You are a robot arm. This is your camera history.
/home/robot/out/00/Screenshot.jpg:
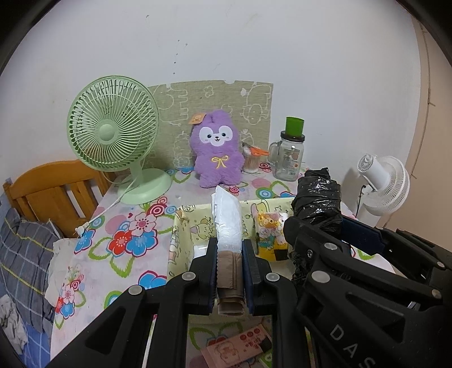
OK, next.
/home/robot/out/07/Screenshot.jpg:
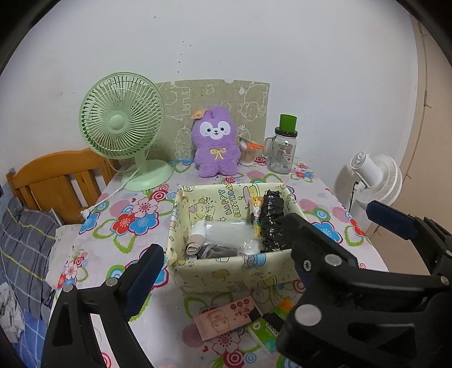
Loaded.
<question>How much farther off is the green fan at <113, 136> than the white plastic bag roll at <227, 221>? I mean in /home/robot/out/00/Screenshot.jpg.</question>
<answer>5.9 in</answer>
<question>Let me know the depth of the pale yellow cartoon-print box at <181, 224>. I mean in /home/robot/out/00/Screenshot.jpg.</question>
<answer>9.6 in</answer>
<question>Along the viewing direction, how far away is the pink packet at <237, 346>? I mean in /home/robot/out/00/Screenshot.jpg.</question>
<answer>6.6 in</answer>
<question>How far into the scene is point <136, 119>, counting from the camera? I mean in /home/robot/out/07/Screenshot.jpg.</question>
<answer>12.4 in</answer>
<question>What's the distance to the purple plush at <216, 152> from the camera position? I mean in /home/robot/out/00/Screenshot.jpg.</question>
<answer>17.5 in</answer>
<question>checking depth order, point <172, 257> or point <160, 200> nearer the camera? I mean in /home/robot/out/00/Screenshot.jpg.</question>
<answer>point <172, 257></answer>
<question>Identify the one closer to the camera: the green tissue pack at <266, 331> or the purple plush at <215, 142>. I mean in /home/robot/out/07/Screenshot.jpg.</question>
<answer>the green tissue pack</answer>
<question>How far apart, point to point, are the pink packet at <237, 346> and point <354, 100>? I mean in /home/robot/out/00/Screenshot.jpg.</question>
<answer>33.6 in</answer>
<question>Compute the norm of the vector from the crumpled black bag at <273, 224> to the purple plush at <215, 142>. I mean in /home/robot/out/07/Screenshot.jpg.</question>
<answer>12.5 in</answer>
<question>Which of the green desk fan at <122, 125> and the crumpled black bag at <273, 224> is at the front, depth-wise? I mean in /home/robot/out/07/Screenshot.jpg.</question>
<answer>the crumpled black bag</answer>
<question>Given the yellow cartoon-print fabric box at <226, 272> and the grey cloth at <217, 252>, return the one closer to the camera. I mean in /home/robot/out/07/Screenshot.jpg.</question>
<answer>the yellow cartoon-print fabric box</answer>
